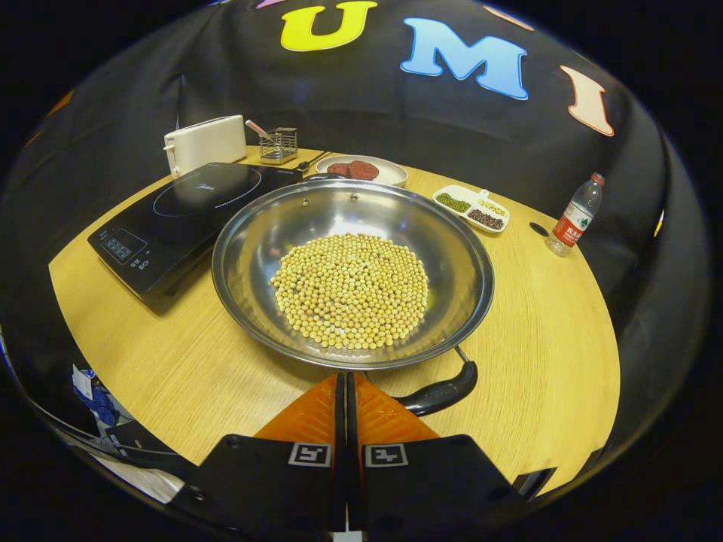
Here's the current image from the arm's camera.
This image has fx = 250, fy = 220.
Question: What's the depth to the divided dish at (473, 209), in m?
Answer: Approximately 0.470 m.

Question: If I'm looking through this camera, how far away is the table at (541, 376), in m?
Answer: Approximately 0.205 m.

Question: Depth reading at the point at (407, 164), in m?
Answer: Approximately 0.672 m.

